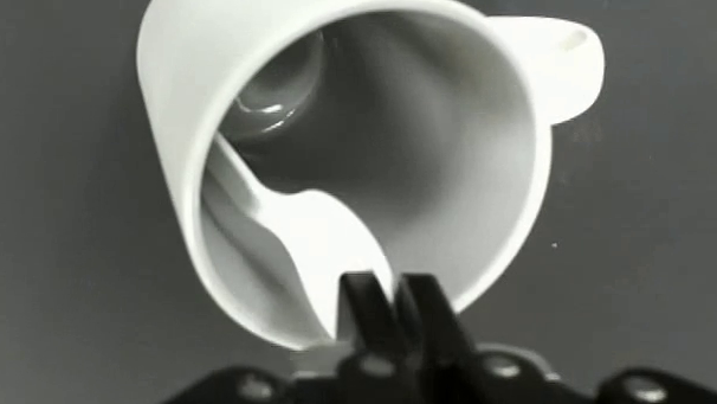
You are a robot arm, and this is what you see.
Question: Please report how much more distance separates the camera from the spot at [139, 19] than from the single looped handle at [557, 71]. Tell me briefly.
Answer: By about 5.4 centimeters.

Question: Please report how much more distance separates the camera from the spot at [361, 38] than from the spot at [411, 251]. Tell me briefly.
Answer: By about 5.3 centimeters.

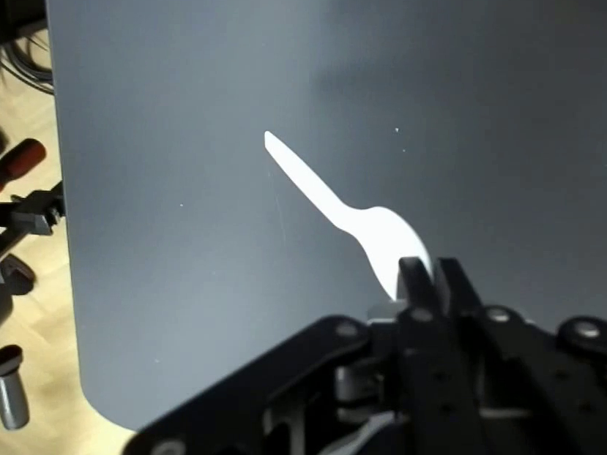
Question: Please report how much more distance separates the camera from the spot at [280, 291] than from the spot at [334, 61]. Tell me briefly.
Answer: By about 9.5 centimeters.

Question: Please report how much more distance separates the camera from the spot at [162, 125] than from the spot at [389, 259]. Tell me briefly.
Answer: By about 20.8 centimeters.

